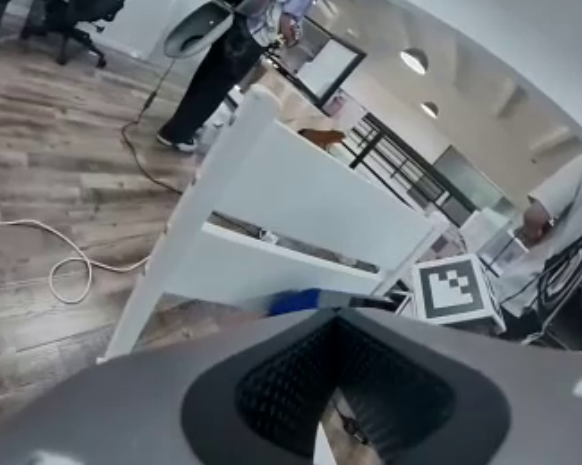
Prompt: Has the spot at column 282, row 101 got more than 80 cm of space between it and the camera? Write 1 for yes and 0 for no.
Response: 1

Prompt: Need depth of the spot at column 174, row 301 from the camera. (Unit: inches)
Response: 39.9 in

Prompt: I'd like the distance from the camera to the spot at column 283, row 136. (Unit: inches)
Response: 8.9 in

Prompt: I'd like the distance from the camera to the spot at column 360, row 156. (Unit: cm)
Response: 246.6 cm

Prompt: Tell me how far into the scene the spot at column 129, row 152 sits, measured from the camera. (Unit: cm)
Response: 136.3 cm

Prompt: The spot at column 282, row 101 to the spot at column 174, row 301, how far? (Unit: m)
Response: 1.268 m

